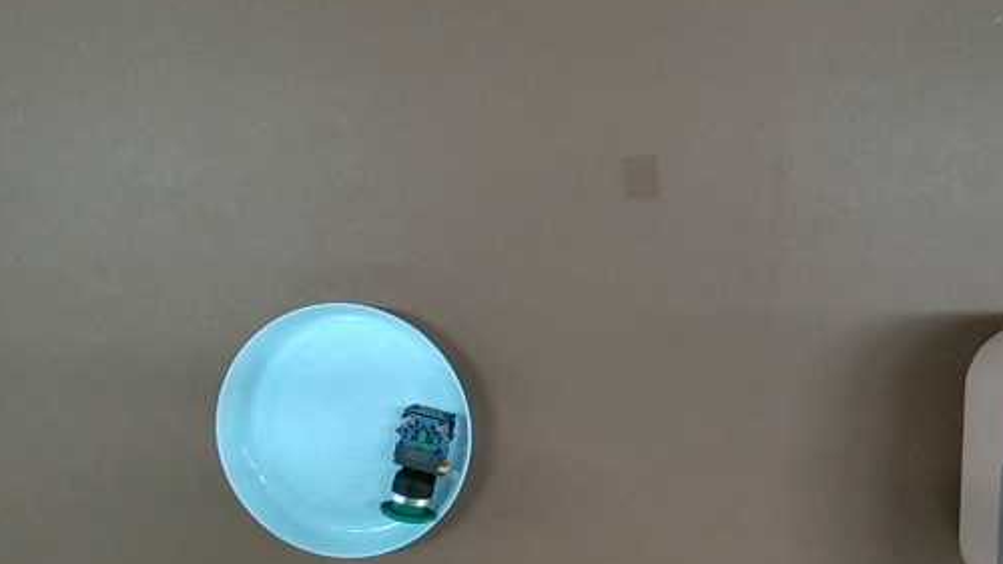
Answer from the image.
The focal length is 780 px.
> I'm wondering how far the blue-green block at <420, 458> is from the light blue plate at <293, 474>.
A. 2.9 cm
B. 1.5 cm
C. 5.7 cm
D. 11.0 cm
D
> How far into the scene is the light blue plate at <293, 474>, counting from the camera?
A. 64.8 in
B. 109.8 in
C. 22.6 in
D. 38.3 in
C
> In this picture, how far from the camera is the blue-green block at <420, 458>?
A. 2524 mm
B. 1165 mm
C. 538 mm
C
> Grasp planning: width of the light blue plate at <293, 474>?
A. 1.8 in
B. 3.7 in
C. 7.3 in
C
